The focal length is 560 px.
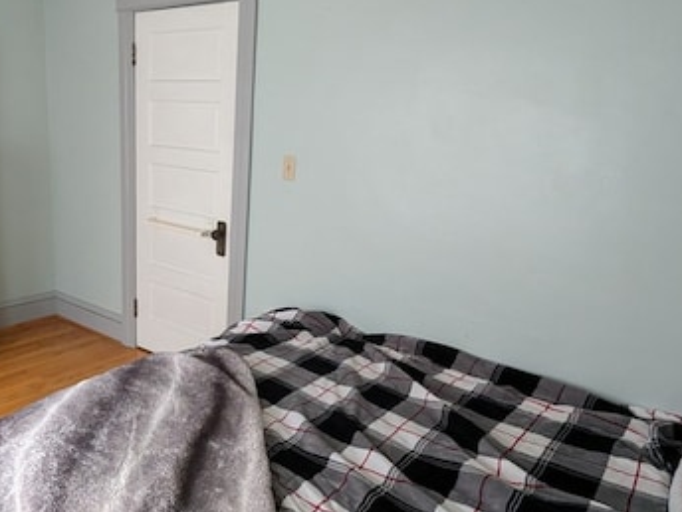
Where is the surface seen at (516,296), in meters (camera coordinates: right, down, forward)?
(0.61, 0.15, 2.20)

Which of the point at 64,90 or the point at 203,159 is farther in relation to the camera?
the point at 64,90

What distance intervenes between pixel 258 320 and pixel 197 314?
82cm

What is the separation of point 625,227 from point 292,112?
135 centimetres

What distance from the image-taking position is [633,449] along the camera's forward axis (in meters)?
1.77

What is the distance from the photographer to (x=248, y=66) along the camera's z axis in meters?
2.59

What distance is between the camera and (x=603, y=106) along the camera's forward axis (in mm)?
1978

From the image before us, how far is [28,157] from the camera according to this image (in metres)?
3.44

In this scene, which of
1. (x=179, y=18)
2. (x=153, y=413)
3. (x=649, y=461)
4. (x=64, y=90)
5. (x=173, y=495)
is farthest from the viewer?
(x=64, y=90)

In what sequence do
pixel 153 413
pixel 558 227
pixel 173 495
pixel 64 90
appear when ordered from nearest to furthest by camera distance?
pixel 173 495
pixel 153 413
pixel 558 227
pixel 64 90

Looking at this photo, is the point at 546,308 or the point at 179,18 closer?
the point at 546,308

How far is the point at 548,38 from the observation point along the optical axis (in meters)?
2.03

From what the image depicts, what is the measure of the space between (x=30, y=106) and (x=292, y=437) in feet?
9.92

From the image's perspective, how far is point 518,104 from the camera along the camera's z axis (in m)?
2.10

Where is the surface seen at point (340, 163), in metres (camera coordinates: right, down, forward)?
(-0.03, -0.39, 2.46)

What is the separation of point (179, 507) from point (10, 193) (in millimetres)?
2997

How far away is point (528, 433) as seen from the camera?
5.91 ft

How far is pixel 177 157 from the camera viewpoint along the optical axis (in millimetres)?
2960

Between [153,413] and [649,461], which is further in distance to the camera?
[649,461]

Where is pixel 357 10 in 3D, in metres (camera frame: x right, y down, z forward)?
(0.04, -0.98, 2.33)

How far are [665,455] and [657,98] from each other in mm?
1035

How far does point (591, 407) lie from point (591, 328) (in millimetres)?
265

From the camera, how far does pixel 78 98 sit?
3336 mm
